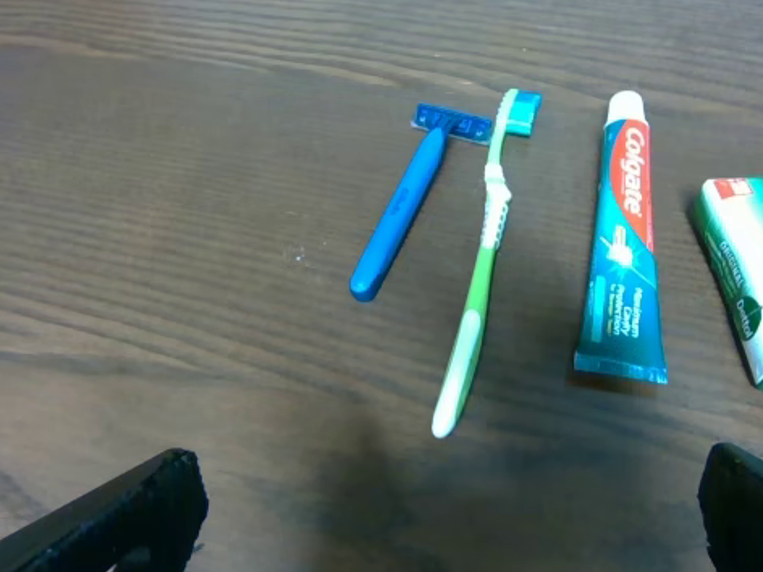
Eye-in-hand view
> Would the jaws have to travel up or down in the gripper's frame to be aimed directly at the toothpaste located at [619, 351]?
down
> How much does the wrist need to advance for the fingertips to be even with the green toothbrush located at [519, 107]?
8.2 in
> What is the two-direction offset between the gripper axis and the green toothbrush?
1.6 in right, 1.5 in up
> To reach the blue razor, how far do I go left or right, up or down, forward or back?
0.2 in right, 1.2 in up, 8.0 in forward
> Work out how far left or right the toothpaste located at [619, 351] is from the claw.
2.7 in right
